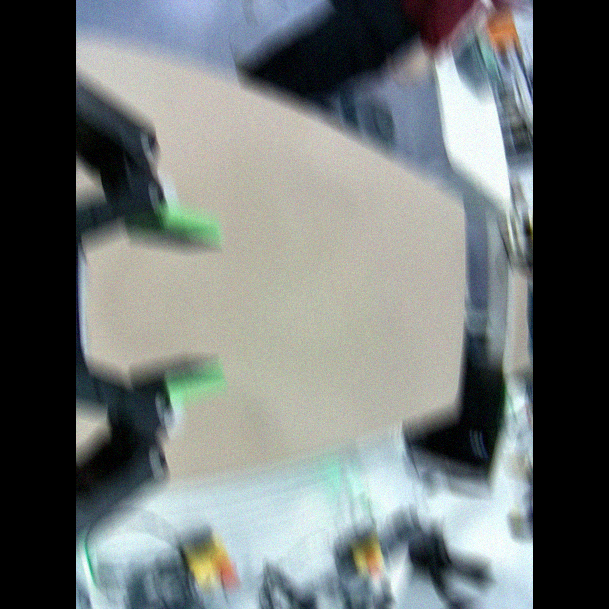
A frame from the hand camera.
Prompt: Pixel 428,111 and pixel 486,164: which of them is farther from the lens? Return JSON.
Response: {"estimate": "pixel 428,111"}

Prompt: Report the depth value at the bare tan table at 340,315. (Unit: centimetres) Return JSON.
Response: {"estimate_cm": 58.3}

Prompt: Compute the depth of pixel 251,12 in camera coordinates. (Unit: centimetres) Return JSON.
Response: {"estimate_cm": 140.8}

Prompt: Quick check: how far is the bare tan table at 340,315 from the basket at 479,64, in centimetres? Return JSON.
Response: {"estimate_cm": 111.2}

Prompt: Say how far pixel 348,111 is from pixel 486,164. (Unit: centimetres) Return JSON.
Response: {"estimate_cm": 62.7}

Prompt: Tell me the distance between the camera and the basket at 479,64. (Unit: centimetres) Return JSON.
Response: {"estimate_cm": 91.3}

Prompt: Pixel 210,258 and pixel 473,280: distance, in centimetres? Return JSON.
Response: {"estimate_cm": 285.8}

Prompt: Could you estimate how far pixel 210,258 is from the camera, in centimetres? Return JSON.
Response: {"estimate_cm": 44.0}

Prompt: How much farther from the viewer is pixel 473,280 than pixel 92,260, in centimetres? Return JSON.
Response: {"estimate_cm": 242.2}

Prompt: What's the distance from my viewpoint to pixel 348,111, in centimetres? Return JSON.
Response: {"estimate_cm": 132.5}

